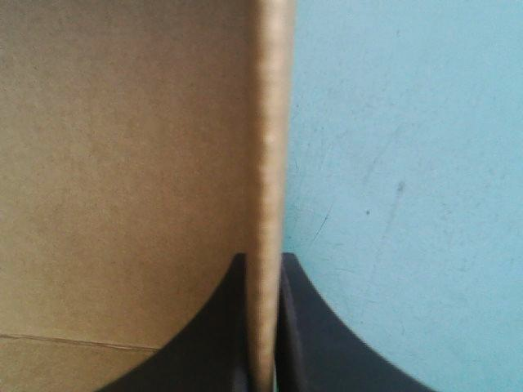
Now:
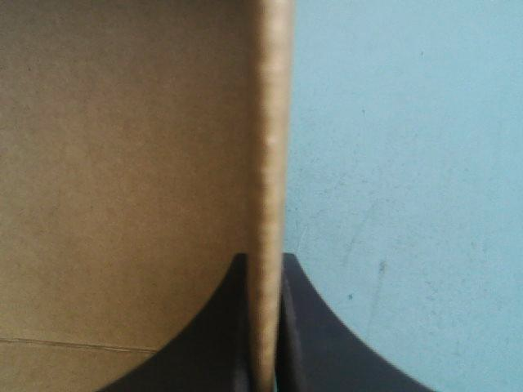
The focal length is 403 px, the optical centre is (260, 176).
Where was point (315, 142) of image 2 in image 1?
[346, 62]
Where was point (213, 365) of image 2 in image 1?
on the gripper
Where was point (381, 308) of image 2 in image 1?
[395, 224]
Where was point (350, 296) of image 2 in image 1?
[367, 212]
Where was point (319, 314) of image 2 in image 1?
on the gripper
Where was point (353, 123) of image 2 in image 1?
[386, 44]
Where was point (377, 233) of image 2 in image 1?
[400, 155]
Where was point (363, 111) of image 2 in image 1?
[398, 32]
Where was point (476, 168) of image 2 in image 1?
[505, 97]
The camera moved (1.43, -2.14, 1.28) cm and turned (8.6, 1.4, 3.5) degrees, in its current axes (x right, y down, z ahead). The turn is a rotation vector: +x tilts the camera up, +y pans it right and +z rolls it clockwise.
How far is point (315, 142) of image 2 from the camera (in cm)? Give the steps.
In image 1: (346, 62)
Lens distortion: small
Without the rotation = (346, 62) rotated by (-8.6, -1.4, -3.5) degrees = (328, 121)
Disparity in y = 121 − 142 = -21 px
Pixels from centre = 121 − 176 = -55 px
Depth = (focal length × move down − pixels from centre × move ahead) ÷ disparity = (403 × (-2.14) − (-55) × 1.28) ÷ (-21) = (-862.42 − (-70.4)) ÷ (-21) = -792.02 ÷ (-21) = 37.7 cm
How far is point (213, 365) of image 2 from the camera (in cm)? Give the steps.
In image 1: it moves with the camera, so can't triangulate
Depth ≈ 6.6 cm
